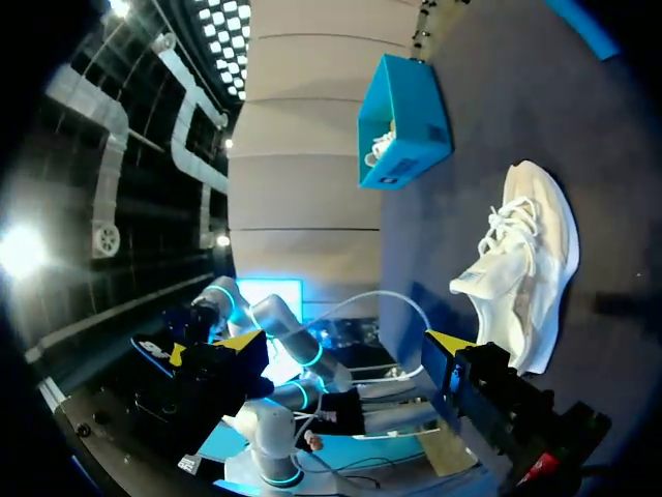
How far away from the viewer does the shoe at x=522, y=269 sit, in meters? Around 0.161 meters.
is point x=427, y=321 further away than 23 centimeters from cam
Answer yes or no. yes
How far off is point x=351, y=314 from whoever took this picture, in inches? It's about 88.6 inches away.
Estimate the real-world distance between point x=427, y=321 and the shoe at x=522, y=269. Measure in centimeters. Estimated: 42.2 centimeters.
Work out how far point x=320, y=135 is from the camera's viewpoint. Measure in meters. Close to 1.738 meters.
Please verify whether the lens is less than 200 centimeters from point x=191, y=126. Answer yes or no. no
